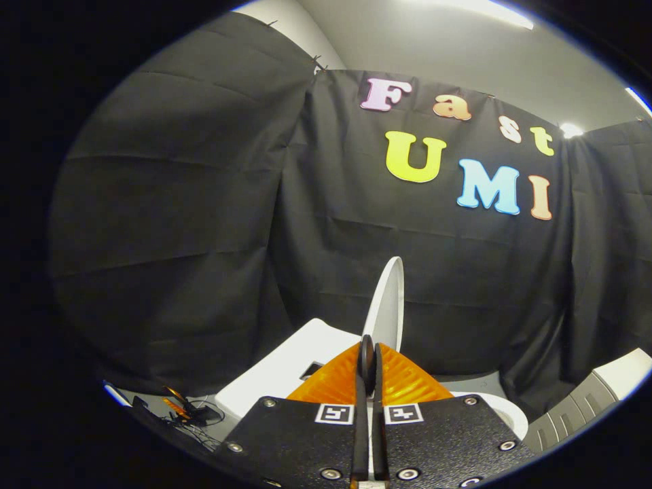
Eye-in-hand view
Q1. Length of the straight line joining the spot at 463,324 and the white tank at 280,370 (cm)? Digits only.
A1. 105.0

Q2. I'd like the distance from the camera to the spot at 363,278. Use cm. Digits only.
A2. 105.7

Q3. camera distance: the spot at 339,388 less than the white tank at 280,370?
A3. yes

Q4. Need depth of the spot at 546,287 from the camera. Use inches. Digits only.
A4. 31.4

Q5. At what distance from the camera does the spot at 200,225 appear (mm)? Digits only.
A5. 672

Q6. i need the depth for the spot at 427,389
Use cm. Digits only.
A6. 7.1

